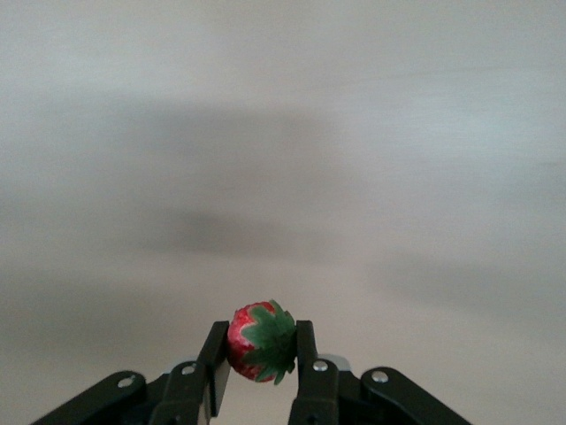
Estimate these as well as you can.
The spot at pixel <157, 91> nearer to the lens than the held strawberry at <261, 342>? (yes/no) no
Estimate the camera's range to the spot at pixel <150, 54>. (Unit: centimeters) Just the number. 26.2
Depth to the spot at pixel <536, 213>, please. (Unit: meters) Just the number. 0.264
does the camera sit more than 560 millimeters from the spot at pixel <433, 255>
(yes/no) no
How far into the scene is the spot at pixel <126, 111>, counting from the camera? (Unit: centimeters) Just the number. 27.5
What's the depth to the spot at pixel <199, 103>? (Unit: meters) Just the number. 0.268
